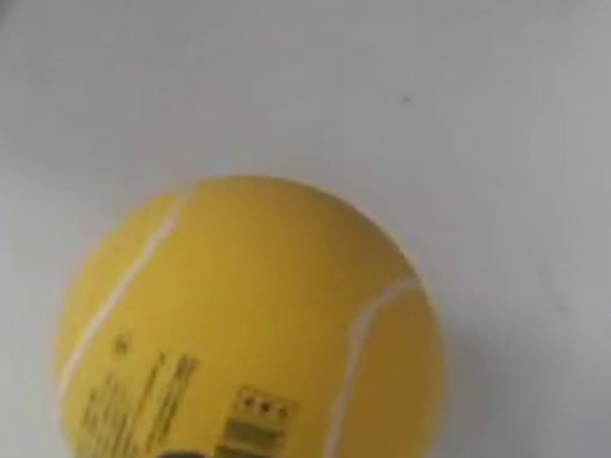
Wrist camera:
Q1. So how far away from us is pixel 530,33 in this picture?
A1. 236 mm

Q2. For this image, determine the depth of pixel 507,373.
A2. 209 mm

Q3. how far between pixel 152,98 and pixel 593,147
A3. 86 mm

